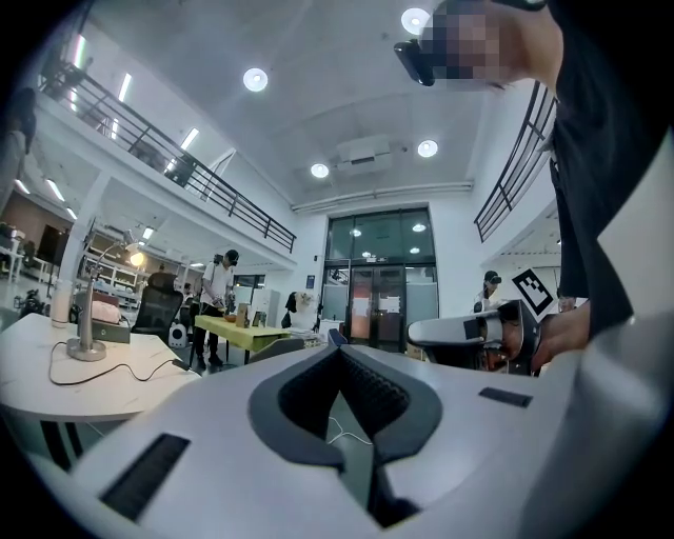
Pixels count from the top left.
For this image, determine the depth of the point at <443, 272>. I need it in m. 3.838 m.
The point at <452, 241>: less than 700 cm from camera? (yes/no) Yes.
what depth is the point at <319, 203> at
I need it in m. 5.370 m.
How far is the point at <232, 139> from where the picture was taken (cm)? 302.5 cm.
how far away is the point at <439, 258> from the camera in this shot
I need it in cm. 396.2 cm.
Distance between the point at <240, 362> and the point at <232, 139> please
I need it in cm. 514.3 cm.
